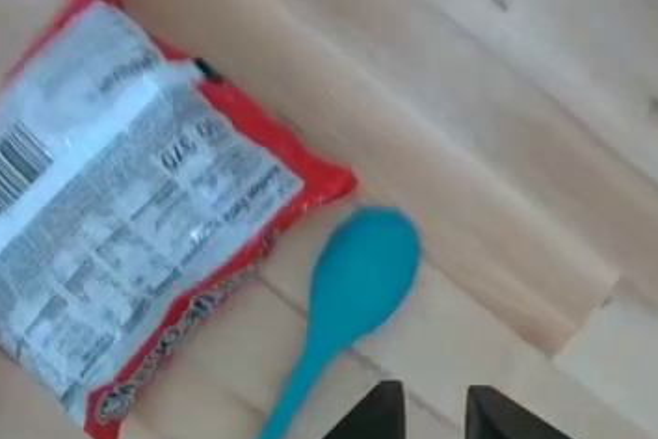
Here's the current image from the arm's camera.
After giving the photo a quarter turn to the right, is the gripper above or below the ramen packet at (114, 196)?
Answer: below
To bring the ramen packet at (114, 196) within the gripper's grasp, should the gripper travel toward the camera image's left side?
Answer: yes
